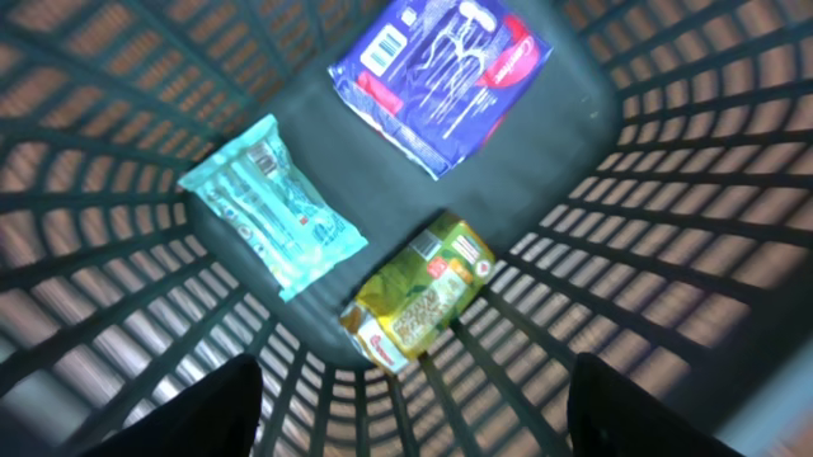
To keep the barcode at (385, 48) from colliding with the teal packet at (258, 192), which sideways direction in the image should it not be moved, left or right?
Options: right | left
left
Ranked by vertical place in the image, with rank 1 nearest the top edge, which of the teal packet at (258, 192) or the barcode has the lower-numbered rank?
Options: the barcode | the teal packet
the barcode
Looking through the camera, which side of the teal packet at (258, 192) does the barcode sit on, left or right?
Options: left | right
right
